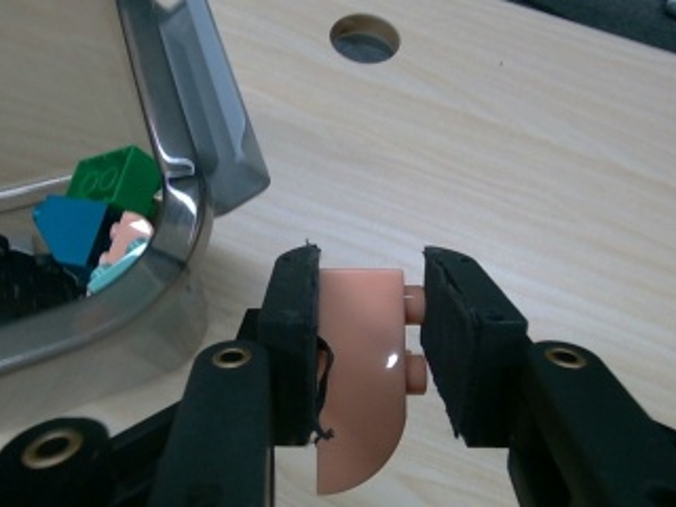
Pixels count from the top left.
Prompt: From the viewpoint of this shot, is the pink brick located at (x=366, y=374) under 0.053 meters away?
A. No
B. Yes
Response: A

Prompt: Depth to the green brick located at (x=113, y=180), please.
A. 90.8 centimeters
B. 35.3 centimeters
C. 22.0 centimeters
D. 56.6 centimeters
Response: C

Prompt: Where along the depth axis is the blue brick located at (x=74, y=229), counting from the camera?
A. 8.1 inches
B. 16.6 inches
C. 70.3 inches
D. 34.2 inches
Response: A

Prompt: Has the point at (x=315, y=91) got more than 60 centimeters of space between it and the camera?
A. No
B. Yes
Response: A

